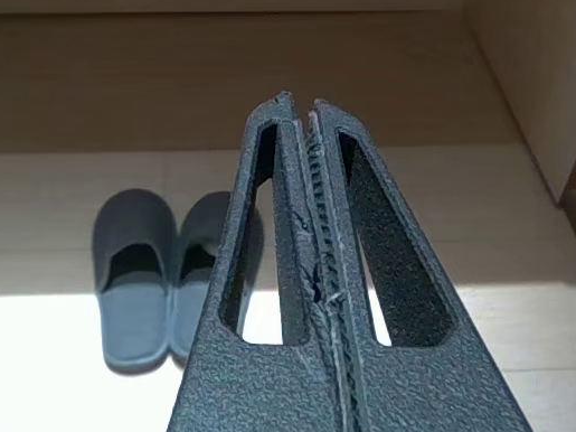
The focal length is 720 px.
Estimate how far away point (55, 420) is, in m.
0.78
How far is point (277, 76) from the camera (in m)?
1.23
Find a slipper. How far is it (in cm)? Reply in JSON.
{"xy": [133, 233], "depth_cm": 88.8}
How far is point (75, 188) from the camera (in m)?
1.04
